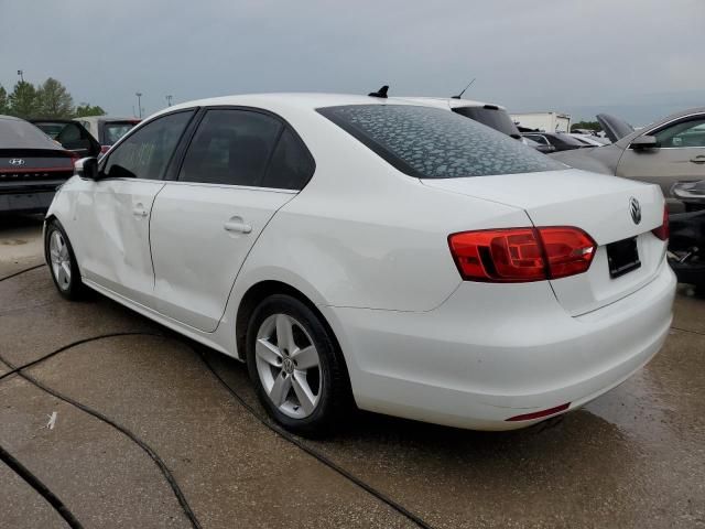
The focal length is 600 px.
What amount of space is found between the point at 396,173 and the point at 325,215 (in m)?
0.33

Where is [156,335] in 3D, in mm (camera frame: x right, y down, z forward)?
(-1307, 475, 4016)

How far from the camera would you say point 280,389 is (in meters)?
2.76

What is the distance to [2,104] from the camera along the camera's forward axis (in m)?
78.7

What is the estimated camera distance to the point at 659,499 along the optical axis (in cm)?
230

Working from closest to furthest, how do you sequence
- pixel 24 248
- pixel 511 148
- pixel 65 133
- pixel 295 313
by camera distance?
1. pixel 295 313
2. pixel 511 148
3. pixel 24 248
4. pixel 65 133

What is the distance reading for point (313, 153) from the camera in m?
2.63

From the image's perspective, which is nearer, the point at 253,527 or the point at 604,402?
the point at 253,527

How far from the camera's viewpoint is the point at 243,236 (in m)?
2.75

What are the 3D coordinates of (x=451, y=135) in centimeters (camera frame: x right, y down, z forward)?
(47, -62, 286)

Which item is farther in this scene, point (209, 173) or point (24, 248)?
point (24, 248)

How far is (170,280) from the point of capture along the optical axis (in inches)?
130

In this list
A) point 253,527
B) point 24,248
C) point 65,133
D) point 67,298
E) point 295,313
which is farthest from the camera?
point 65,133

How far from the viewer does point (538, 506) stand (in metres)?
2.26

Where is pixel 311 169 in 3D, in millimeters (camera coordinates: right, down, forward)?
(-180, -416, 2621)

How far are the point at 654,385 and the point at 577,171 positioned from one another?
53.0 inches

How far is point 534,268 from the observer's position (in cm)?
202

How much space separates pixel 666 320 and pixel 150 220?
2675mm

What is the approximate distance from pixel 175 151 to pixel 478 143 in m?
1.71

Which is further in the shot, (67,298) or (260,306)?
(67,298)

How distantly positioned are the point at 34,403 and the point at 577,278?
8.78ft

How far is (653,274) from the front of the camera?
262 centimetres

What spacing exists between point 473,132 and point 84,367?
2.56 m
